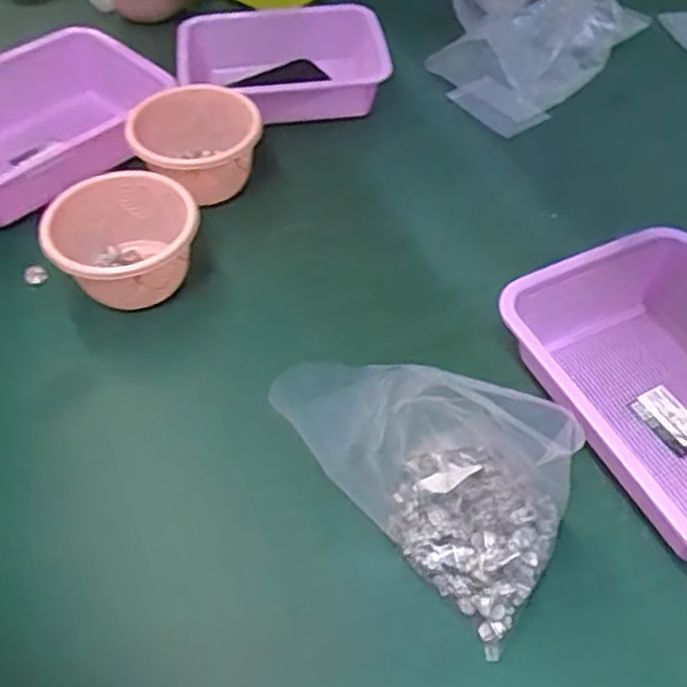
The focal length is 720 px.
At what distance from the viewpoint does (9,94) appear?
0.823 meters

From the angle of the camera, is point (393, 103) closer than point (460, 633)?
No

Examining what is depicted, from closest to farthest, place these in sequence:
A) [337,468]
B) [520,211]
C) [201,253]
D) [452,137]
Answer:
[337,468], [201,253], [520,211], [452,137]

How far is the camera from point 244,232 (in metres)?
0.773

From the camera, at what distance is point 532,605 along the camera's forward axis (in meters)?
0.559

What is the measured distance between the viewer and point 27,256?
76.7 cm

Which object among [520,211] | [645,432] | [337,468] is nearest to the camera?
[337,468]

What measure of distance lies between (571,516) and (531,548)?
0.055m

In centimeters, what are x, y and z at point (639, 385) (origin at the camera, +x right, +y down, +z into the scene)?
(28.2, 4.0, 69.1)

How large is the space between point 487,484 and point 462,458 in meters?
0.028

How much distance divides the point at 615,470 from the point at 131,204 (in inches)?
20.91

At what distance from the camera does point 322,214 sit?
0.791 m

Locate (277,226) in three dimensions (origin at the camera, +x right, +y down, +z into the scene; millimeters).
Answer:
(-71, -126, 782)

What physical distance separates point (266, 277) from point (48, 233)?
8.48 inches

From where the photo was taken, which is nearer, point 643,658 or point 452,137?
point 643,658

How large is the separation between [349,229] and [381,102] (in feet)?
0.775

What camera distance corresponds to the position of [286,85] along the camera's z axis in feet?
2.819

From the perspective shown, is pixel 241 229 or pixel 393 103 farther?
pixel 393 103

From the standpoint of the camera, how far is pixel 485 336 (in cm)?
74.2

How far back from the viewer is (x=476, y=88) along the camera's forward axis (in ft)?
3.161

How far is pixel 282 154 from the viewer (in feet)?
2.752

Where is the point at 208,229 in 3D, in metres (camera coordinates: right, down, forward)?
(-0.142, -0.120, 0.758)

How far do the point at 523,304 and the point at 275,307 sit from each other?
0.803 ft
